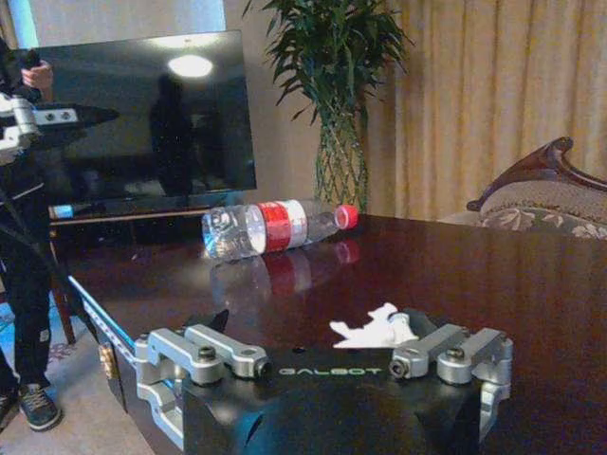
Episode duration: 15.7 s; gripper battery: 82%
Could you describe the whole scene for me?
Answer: A gripper reaches over a glossy dark table where a clear bottle lies on its side near a crumpled white item. Behind the table are a large black screen, a leafy plant with a woven trunk and beige curtains. A person in dark clothes is partly visible on the left, and a carved, upholstered piece of furniture is on the right.
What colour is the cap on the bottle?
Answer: The bottle's cap is red.
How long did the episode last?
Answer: The episode lasted 15.7 s.
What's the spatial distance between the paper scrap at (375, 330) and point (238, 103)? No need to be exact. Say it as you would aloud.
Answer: Two hundred nineteen centimetres.
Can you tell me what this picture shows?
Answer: A robot gripper faces a dark, shiny table with a plastic bottle lying on its side and a crumpled white scrap, in a room with a large screen and a tall plant.
